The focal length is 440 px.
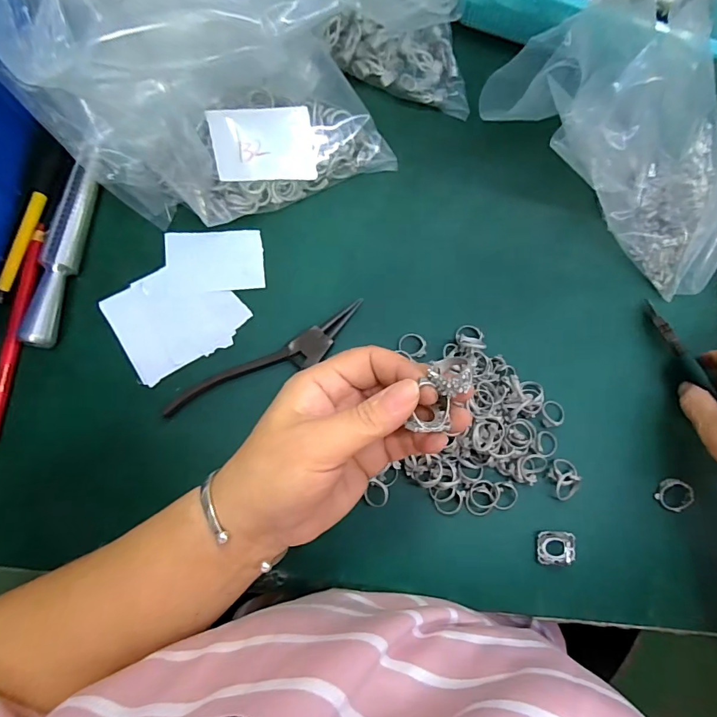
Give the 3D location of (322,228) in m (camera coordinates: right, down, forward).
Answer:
(-0.027, -0.108, 0.390)

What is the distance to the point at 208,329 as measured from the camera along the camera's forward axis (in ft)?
1.191

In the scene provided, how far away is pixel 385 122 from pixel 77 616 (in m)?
0.421

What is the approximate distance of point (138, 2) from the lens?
10.86 inches

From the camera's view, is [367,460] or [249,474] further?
[367,460]

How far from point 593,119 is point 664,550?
343 mm

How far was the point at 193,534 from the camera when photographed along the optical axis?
20.7 centimetres

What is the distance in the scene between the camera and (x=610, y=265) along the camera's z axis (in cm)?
37.6

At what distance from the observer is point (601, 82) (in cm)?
30.8

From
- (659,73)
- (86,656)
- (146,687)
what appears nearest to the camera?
(146,687)

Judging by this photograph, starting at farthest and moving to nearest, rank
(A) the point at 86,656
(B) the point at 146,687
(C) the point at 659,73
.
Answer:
(C) the point at 659,73 → (A) the point at 86,656 → (B) the point at 146,687

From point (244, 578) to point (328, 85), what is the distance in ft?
1.276

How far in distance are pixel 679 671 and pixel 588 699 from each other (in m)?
0.903

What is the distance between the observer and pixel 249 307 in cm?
37.0

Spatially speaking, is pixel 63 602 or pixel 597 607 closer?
pixel 63 602

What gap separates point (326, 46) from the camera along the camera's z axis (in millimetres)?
409

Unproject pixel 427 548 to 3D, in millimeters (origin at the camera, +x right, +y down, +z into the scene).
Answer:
(54, 147, 319)

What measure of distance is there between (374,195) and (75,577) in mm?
338

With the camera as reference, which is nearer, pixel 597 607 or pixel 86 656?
pixel 86 656

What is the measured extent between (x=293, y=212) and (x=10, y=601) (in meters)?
0.315

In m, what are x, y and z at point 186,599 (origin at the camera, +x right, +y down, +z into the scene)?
(-0.081, 0.117, 0.209)

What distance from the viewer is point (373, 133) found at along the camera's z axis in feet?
1.285

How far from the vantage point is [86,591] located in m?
0.212
